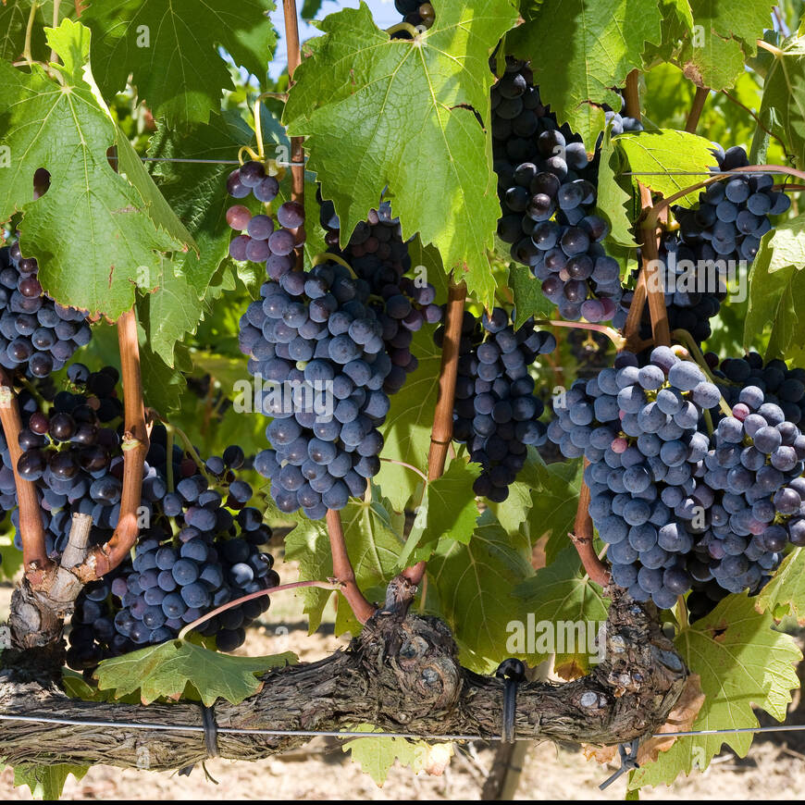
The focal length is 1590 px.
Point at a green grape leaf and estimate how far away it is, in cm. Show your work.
Position in the image: (83, 185)
Opposite edges: (2, 63), (131, 305)
Size in the image = √((131 − 2)² + (305 − 63)²) = 274 px
Physical size ≈ 14.2 cm
Distance = focal length × physical size / size in the image = 1590 × 14.2 / 274 = 82.4 cm
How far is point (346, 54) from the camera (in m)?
0.81
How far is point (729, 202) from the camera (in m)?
0.88
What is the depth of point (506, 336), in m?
0.92
